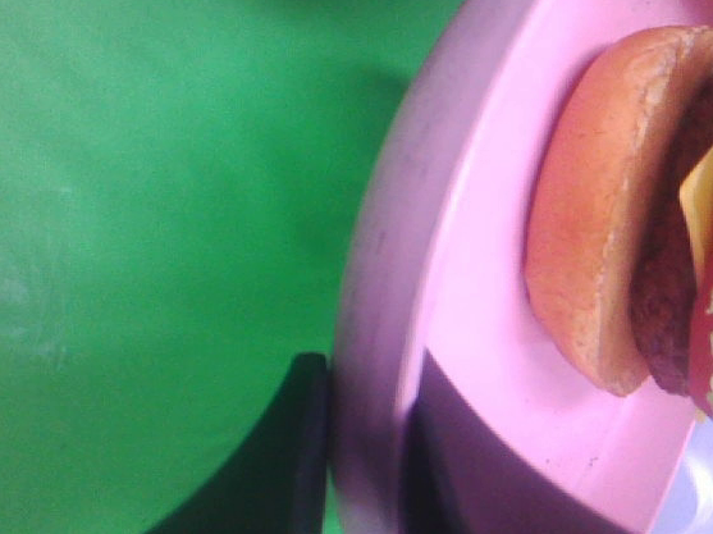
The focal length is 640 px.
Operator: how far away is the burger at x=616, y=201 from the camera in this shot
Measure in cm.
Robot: The burger at x=616, y=201 sits about 13.9 cm away.
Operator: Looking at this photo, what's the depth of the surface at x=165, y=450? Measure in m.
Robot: Looks like 0.245 m.
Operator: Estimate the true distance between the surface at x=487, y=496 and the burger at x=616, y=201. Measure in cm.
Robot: My estimate is 8.6 cm.
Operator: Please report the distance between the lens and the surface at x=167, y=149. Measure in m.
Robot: It's roughly 0.212 m from the lens.
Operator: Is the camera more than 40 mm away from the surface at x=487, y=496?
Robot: Yes
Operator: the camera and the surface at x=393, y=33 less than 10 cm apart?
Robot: No
